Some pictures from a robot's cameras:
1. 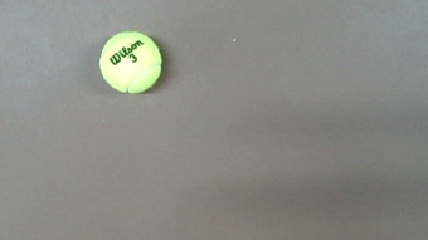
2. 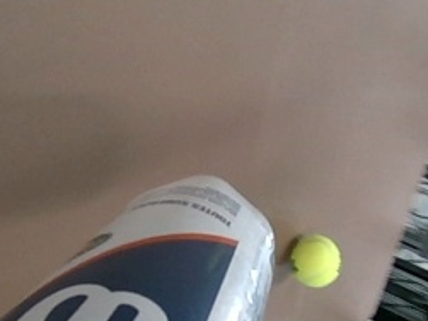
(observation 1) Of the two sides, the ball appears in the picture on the left.
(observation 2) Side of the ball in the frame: right.
